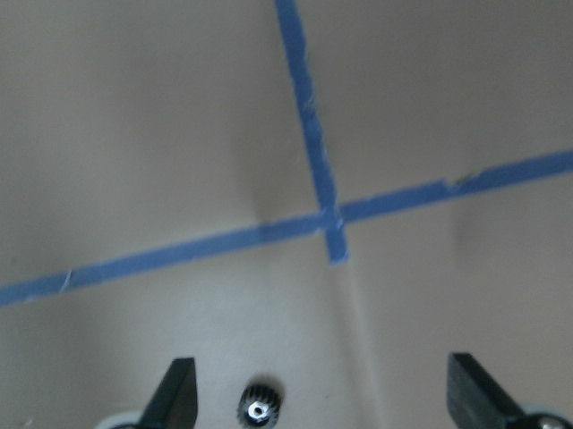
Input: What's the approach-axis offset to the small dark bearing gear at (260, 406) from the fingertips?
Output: 5.0 cm
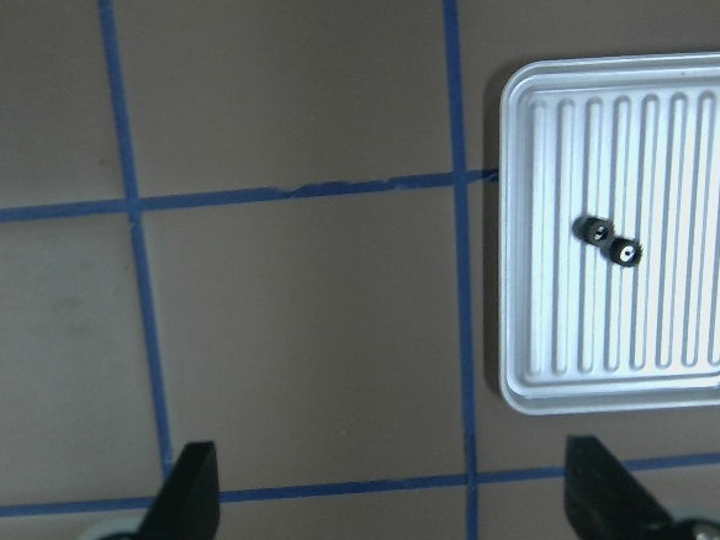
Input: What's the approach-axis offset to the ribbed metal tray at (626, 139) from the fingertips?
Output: 26.7 cm
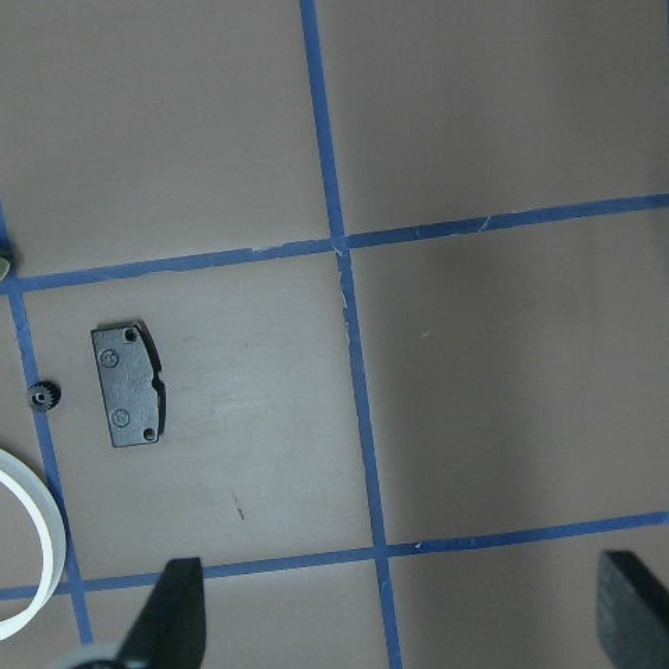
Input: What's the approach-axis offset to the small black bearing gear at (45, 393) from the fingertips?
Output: 30.6 cm
